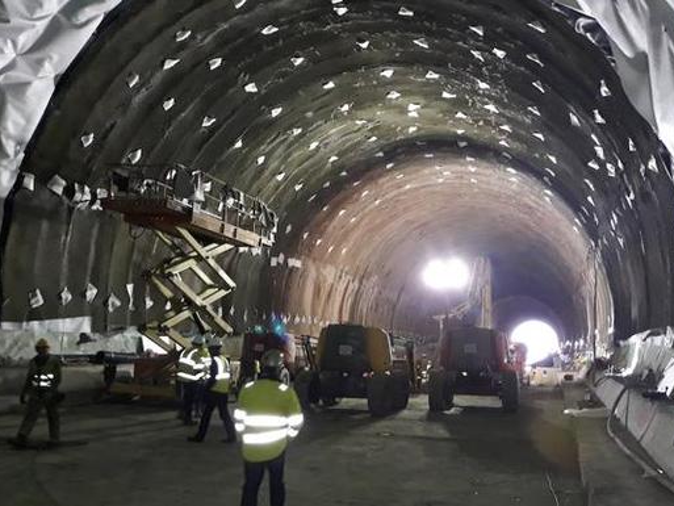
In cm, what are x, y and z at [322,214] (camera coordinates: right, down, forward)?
(-48, -128, 2676)

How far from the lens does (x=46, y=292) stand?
51.4 feet

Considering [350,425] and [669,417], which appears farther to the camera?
[350,425]

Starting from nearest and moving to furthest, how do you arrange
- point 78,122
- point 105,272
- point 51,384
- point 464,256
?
point 51,384 < point 78,122 < point 105,272 < point 464,256

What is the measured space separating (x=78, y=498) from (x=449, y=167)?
2045cm

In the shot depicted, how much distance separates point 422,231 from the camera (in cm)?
3699

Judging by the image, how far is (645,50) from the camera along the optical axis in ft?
26.7

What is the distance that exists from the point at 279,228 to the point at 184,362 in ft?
37.7

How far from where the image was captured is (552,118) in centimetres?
1661

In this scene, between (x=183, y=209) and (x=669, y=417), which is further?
(x=183, y=209)

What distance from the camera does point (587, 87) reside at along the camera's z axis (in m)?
12.9

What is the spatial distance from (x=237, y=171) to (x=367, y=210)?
32.2ft

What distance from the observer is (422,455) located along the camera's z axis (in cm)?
1175

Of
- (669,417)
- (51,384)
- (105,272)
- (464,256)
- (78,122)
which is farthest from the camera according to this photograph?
(464,256)

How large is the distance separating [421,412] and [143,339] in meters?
6.70

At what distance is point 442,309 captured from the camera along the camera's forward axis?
44.5 meters

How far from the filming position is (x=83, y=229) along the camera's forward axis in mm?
16598

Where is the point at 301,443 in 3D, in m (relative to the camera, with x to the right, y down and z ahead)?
(-0.57, 3.05, 12.81)

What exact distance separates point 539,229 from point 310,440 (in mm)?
21753

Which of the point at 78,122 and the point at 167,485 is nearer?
the point at 167,485

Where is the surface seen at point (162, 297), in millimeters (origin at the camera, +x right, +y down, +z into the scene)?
(-4275, 1094, 19695)

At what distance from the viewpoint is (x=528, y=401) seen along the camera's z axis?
73.2ft

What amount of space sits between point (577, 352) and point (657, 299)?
25.2 meters
